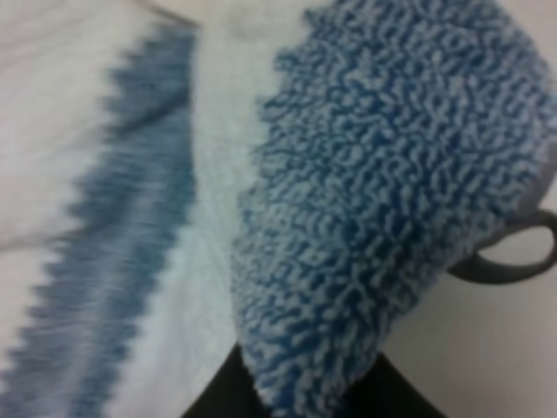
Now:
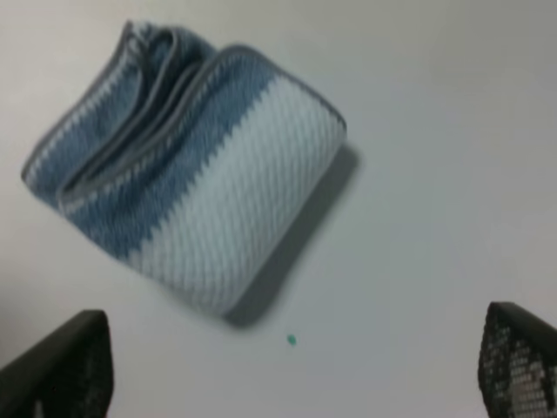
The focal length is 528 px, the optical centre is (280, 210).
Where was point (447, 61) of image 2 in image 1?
out of view
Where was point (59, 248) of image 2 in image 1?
out of view
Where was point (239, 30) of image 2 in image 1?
out of view
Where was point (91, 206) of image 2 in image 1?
out of view
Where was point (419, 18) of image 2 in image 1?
out of view
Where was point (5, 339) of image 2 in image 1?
out of view
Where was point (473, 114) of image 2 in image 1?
out of view
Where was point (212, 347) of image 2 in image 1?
out of view
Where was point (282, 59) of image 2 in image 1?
out of view
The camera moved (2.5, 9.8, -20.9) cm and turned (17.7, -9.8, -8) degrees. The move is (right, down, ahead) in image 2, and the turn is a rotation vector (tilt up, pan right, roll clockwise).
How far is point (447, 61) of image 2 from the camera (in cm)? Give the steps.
Match in image 1: out of view, so can't triangulate
Depth by eye ≈ 45.2 cm
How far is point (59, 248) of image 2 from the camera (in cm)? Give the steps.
Match in image 1: out of view, so can't triangulate
Depth by eye ≈ 41.7 cm
